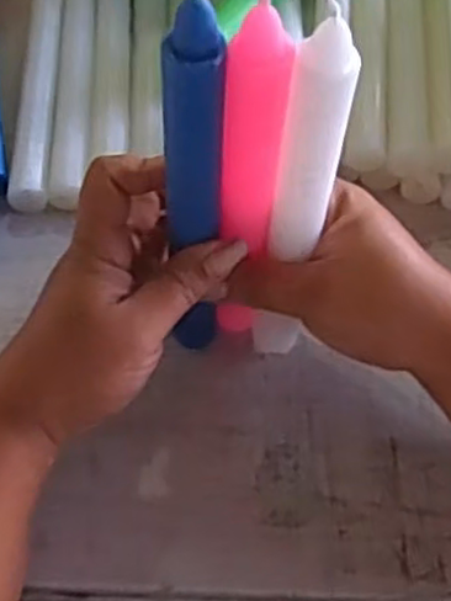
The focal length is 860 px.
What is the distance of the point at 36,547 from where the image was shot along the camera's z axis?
37.6 cm

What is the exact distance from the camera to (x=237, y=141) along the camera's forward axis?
324 millimetres

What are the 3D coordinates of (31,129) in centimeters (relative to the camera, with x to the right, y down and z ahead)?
(-11.3, -9.9, 48.6)

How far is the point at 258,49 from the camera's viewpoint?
278 mm

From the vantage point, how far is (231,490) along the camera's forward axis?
0.40m

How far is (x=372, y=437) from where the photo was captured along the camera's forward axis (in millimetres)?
415

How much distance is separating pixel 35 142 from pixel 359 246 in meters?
0.22

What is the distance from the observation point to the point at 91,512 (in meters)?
0.39

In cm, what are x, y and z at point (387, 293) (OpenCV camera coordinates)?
(6.5, -0.4, 35.5)

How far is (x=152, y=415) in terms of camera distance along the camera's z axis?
41.2 centimetres

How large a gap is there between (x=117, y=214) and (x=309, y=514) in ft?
0.52

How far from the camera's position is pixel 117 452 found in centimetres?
40.1

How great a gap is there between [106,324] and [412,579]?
6.73 inches

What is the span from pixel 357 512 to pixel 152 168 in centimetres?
17.9

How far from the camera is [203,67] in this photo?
0.28 meters

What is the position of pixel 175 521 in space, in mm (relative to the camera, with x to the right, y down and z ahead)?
(-23, 96, 391)

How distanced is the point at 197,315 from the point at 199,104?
0.15m

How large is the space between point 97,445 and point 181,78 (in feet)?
0.62
